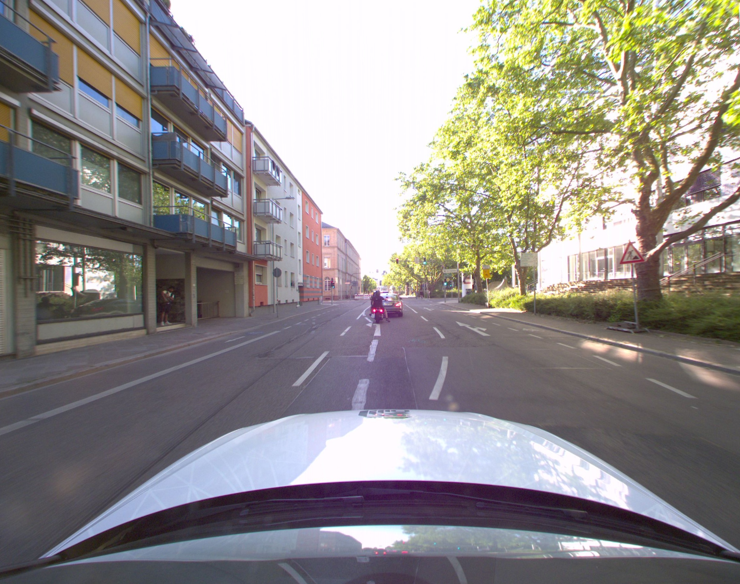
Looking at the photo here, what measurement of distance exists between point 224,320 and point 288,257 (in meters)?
11.3

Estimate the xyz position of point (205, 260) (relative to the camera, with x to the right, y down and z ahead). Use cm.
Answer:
(-851, -161, 1650)

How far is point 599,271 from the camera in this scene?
1224 inches

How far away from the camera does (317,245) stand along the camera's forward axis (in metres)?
40.0

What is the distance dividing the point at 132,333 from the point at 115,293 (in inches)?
58.5

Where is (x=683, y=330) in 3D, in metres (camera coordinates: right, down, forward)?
(9.21, 1.13, 8.84)

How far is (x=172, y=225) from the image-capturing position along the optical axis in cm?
1197

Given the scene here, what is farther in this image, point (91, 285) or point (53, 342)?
point (91, 285)

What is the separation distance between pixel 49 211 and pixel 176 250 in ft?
18.0

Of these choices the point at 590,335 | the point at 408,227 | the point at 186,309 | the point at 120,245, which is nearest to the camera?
the point at 590,335

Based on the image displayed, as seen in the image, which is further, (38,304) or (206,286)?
(206,286)

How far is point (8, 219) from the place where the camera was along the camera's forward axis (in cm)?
759

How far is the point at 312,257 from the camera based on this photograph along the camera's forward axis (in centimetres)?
3700

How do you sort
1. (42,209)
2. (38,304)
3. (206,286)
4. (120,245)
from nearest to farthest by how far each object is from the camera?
1. (42,209)
2. (38,304)
3. (120,245)
4. (206,286)

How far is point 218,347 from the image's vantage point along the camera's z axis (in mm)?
9801

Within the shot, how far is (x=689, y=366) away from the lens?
6.08 meters

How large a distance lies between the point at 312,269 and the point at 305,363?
3066cm

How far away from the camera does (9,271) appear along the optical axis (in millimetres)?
7678

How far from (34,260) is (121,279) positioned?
12.3 feet

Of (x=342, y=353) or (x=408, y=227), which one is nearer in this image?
(x=342, y=353)

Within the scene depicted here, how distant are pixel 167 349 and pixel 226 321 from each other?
8.22m

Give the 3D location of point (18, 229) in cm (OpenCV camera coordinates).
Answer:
(-845, -148, 780)

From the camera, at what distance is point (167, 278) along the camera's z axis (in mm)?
14401
